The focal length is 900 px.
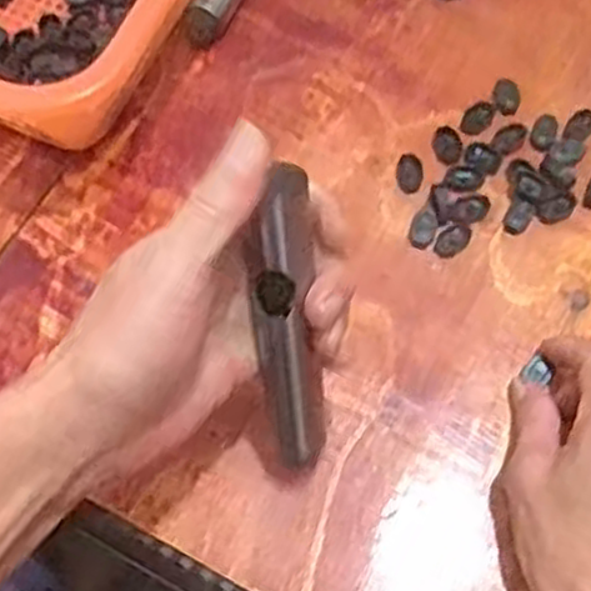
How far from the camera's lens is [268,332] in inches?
14.57

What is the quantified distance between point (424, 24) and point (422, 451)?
0.867 feet

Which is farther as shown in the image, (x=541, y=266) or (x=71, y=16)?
(x=71, y=16)

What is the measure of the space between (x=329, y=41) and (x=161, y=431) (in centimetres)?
29.3

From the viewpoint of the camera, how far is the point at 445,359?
18.39 inches

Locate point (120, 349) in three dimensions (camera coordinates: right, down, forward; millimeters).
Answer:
(-60, 19, 313)

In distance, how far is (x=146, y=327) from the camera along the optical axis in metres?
0.313

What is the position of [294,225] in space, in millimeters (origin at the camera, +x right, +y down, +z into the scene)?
(0, -27, 344)

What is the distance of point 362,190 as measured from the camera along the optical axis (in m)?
0.506

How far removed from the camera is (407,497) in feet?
1.441

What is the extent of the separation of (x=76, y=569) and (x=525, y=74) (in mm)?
755

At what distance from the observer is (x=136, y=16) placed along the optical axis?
448mm

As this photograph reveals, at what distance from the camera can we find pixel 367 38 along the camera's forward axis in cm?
54.6

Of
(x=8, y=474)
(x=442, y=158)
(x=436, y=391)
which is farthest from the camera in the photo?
(x=442, y=158)

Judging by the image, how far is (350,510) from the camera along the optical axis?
436 millimetres

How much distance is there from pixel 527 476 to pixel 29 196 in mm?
307

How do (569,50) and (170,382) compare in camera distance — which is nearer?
(170,382)

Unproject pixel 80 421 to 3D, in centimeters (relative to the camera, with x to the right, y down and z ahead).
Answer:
(-7.6, 4.5, 32.2)

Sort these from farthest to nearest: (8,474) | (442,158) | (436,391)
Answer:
(442,158), (436,391), (8,474)

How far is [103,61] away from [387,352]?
0.202 m

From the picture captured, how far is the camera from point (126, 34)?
0.445 m

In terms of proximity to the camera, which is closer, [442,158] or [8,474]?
[8,474]
